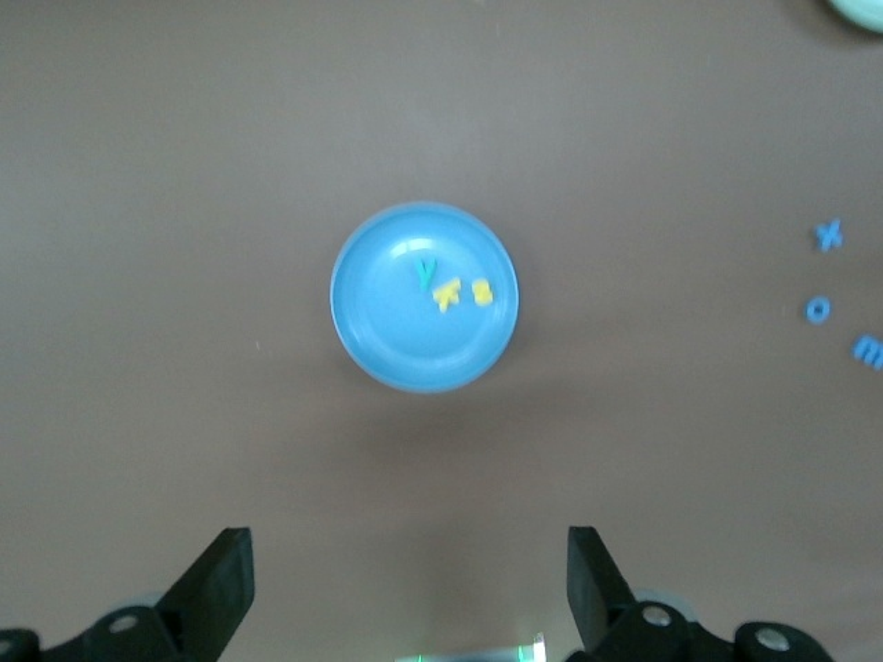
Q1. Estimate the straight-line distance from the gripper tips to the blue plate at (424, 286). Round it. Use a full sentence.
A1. Measured from the fingertips, the blue plate at (424, 286) is 0.43 m away.

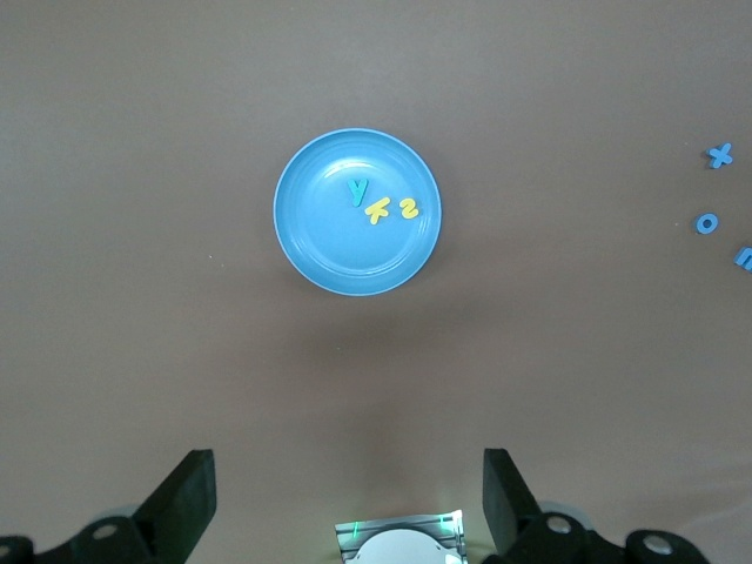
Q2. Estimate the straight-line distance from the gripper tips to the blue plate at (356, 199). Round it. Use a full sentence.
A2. Measured from the fingertips, the blue plate at (356, 199) is 0.42 m away.

